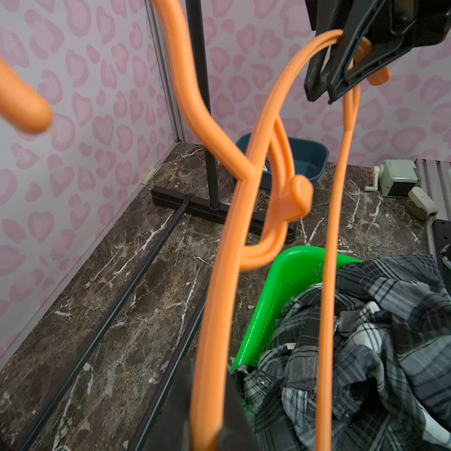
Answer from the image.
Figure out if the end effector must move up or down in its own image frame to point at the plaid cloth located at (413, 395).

down

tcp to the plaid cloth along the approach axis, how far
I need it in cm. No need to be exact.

10

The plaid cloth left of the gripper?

Nope

